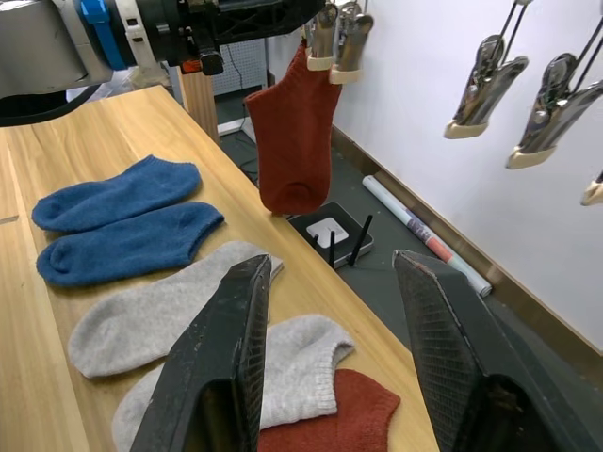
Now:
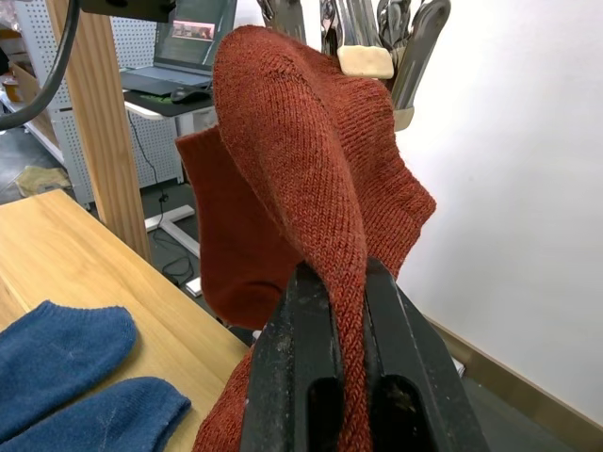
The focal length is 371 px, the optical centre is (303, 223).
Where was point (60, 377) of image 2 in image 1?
[157, 195]
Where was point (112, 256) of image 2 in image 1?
[191, 134]
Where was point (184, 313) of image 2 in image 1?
[231, 173]
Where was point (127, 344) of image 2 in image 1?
[193, 184]
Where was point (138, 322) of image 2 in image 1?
[201, 174]
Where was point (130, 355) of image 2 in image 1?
[194, 190]
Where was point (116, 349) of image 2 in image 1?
[187, 186]
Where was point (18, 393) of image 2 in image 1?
[136, 198]
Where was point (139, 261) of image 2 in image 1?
[208, 139]
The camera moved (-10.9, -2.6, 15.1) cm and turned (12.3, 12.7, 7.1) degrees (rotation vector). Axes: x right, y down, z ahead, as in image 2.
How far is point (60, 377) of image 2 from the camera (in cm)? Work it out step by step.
Match in image 1: (157, 195)
Lens distortion: small
Corrected for the turn = (157, 195) rotated by (-12.3, -12.7, -7.1) degrees = (51, 303)
Parallax in y = 303 − 377 = -74 px
Pixels from centre = 303 − 223 = 80 px
Depth = (focal length × move down − pixels from centre × move ahead) / parallax = (371 × (-2.6) − 80 × 15.1) / (-74) = (-964.6 − 1208) / (-74) = -2172.6 / (-74) = 29.4 cm
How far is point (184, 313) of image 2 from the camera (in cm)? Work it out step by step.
Match in image 1: (231, 173)
Lens distortion: small
Corrected for the turn = (231, 173) rotated by (-12.3, -12.7, -7.1) degrees = (140, 268)
Parallax in y = 268 − 313 = -45 px
Pixels from centre = 268 − 223 = 45 px
Depth = (focal length × move down − pixels from centre × move ahead) / parallax = (371 × (-2.6) − 45 × 15.1) / (-45) = (-964.6 − 679.5) / (-45) = -1644.1 / (-45) = 36.5 cm
